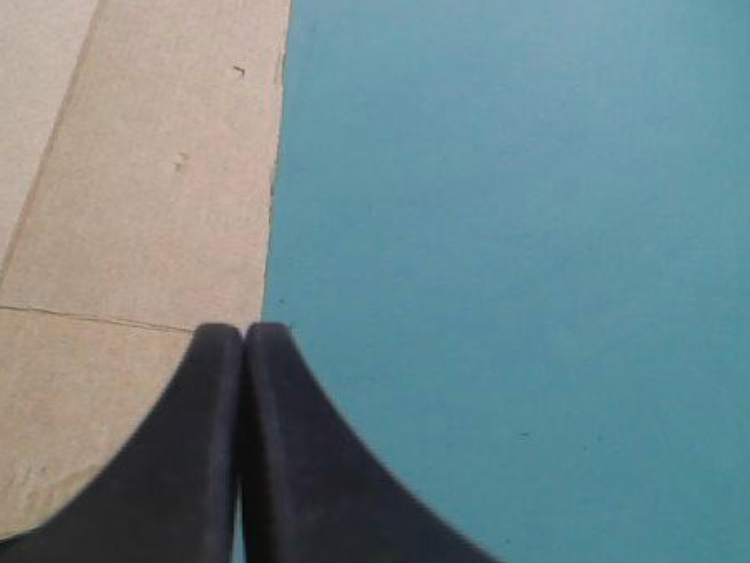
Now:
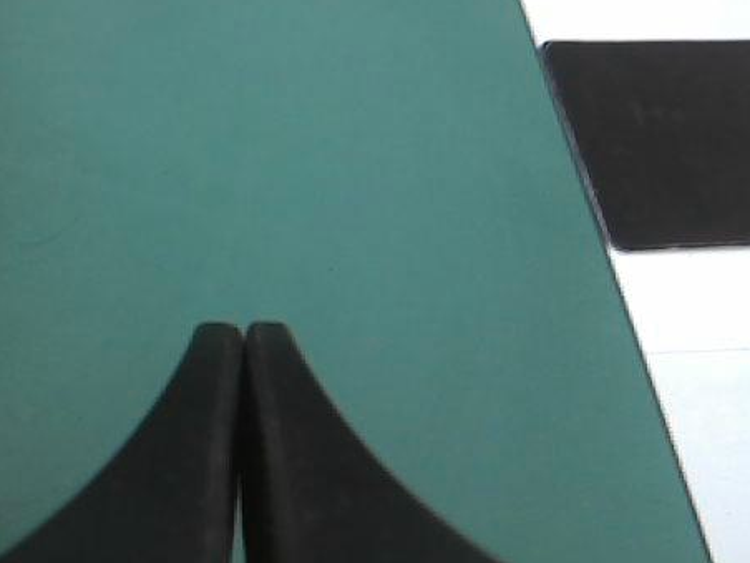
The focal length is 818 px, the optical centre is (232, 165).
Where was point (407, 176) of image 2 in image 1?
out of view
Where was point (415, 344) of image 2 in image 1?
[706, 73]
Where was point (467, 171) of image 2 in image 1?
out of view
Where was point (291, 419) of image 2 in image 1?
on the gripper
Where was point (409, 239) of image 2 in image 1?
[693, 16]
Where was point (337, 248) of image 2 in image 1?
[630, 11]
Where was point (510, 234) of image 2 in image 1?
out of view
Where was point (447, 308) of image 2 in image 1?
[732, 58]
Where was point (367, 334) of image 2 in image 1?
[661, 60]
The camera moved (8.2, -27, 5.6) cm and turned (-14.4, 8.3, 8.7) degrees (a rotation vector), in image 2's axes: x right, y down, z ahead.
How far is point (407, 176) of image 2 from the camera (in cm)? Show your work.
Same point in image 1: out of view, so can't triangulate
Depth ≈ 42.1 cm
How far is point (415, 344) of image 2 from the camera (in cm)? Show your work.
Same point in image 1: (706, 73)
Lens distortion: small
Corrected for the turn = (706, 73) rotated by (14.4, -8.3, -8.7) degrees = (551, -195)
Parallax in y = -195 − 344 = -539 px
Pixels from centre = -195 − 165 = -360 px
Depth = (focal length × move down − pixels from centre × move ahead) / parallax = (818 × (-27) − (-360) × 5.6) / (-539) = (-22086 − (-2016)) / (-539) = -20070 / (-539) = 37.2 cm
